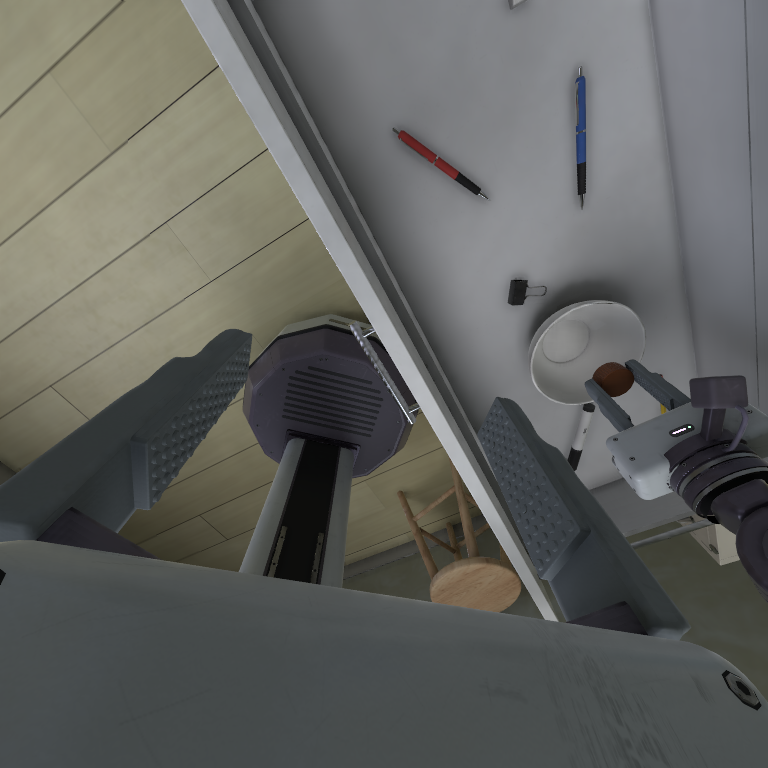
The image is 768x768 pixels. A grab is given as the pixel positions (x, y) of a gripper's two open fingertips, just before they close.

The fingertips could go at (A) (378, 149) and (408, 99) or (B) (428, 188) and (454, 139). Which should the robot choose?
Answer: B

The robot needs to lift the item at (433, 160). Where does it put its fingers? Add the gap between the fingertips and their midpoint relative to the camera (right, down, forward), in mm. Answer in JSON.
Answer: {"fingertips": [[435, 180], [451, 151]], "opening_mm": 34, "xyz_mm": [71, -260, 405]}

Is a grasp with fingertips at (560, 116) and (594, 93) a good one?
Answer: Yes

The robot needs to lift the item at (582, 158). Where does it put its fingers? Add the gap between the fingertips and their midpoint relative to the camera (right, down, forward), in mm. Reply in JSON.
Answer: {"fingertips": [[565, 148], [591, 140]], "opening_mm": 30, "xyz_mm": [228, -280, 397]}

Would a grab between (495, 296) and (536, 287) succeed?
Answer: Yes

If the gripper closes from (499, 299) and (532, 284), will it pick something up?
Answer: Yes

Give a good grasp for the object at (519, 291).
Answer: [[502, 291], [529, 290]]

